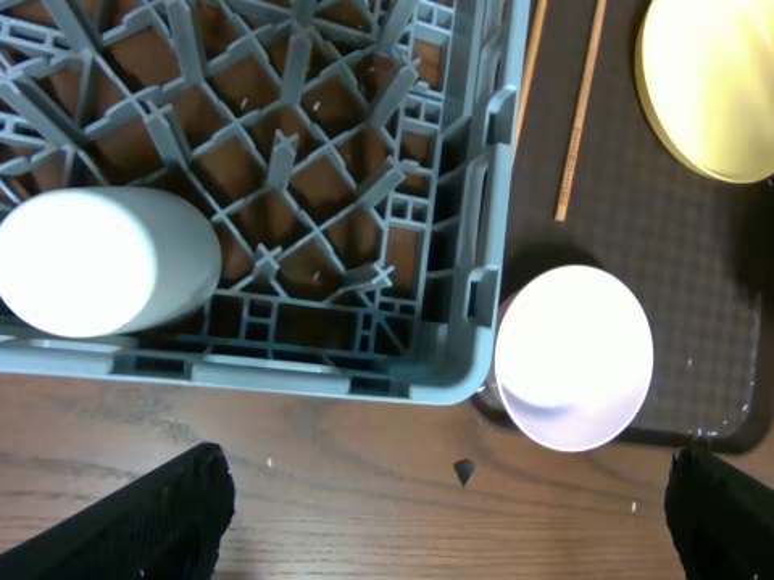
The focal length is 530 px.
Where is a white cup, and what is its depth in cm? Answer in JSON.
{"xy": [104, 250], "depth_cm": 19.8}
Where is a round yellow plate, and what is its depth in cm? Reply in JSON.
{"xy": [719, 58], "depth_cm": 44.9}
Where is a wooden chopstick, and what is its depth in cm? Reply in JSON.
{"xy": [565, 187], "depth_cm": 39.0}
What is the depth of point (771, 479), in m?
0.460
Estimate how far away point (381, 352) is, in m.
0.328
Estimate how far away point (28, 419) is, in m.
0.275
